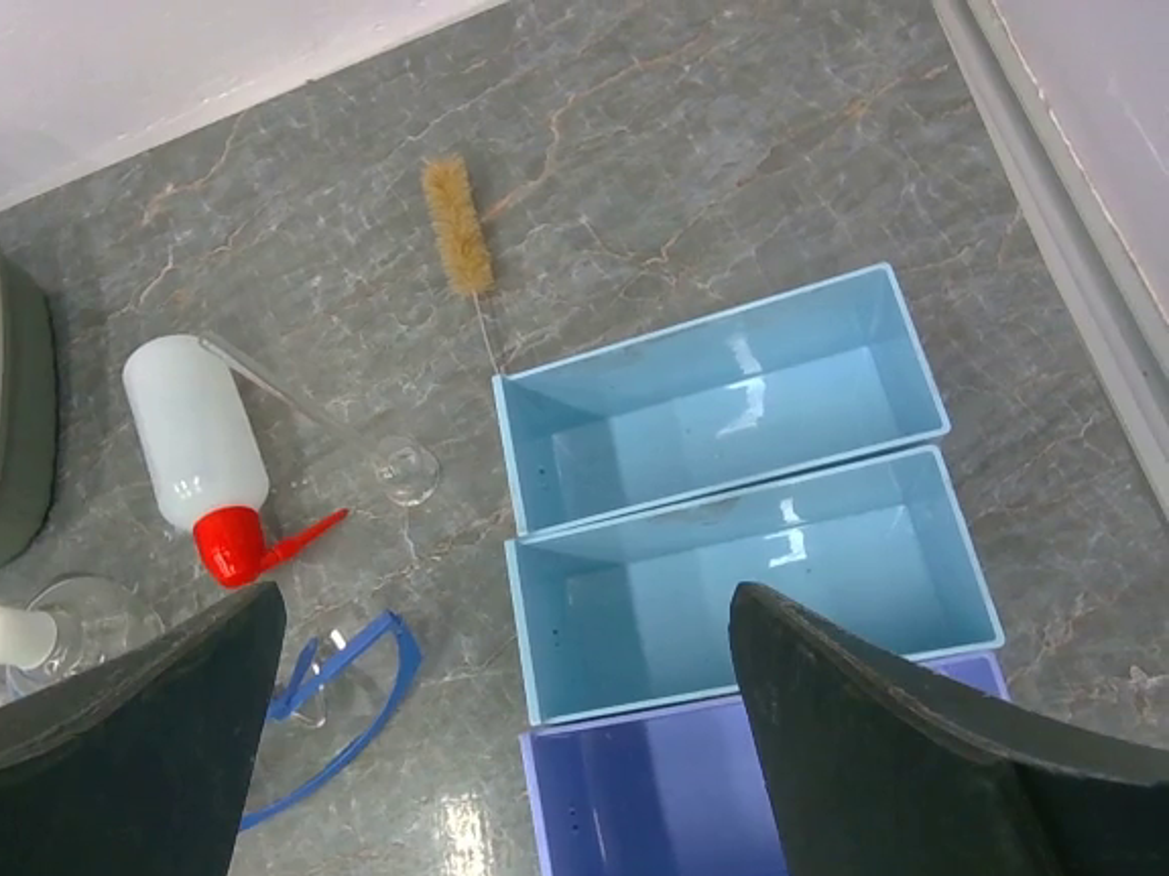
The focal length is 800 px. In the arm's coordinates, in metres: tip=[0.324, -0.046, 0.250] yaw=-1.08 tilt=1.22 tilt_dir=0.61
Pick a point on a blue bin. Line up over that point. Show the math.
Blue bin: pixel (810, 377)
Spot straight below the gripper: (672, 694)
Gap right in the picture ≈ 0.075 m
Gap up in the picture ≈ 0.143 m
Picture right, in the arm's axes = (cos(yaw), sin(yaw)) = (cos(-1.08), sin(-1.08)) = (0.471, -0.882)
Picture up, in the arm's axes = (-sin(yaw), cos(yaw)) = (0.882, 0.471)
Move = gap right × picture right + gap up × picture up = 0.075 × (0.471, -0.882) + 0.143 × (0.882, 0.471) = (0.161, 0.001) m
Goal = tip + move = (0.324, -0.046) + (0.161, 0.001) = (0.485, -0.045) m
Distance to move = √(0.161² + 0.001²) = 0.161 m
Lined up already (within 0.02 m)? 0.161 ≥ 0.02, so no
